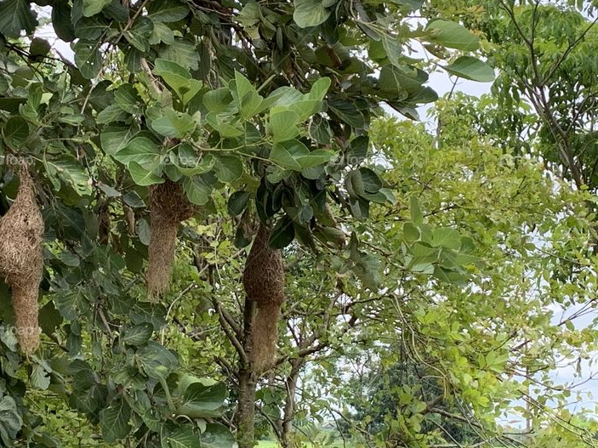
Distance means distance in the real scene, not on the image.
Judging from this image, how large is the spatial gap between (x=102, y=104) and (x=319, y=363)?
2.59 meters

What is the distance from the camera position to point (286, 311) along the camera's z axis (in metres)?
4.11

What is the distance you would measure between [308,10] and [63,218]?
0.93 m

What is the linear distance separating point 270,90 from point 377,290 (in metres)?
0.56

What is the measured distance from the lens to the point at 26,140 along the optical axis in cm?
182

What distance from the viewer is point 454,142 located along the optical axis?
4.99m

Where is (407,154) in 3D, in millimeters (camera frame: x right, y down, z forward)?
(492, -315, 3897)

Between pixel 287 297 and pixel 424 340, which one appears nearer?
pixel 424 340

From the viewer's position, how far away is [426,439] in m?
3.26

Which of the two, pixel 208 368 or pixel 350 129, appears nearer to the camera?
pixel 350 129

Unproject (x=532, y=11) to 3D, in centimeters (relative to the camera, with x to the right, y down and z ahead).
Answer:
(191, -175, 704)

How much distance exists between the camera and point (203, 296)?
4.03m

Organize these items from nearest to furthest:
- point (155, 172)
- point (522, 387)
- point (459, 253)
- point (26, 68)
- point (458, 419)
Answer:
point (155, 172) → point (459, 253) → point (26, 68) → point (522, 387) → point (458, 419)

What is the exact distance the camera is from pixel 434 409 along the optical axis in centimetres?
363

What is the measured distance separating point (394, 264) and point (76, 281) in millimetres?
825

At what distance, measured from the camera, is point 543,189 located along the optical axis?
373 cm

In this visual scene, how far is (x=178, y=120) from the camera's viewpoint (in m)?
1.27

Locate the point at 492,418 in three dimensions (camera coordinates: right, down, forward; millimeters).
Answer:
(612, 615, 2725)

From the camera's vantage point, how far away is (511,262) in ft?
11.9

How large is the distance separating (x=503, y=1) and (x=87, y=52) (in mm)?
5278

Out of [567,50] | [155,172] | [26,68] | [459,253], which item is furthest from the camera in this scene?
[567,50]

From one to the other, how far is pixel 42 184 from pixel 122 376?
2.18ft
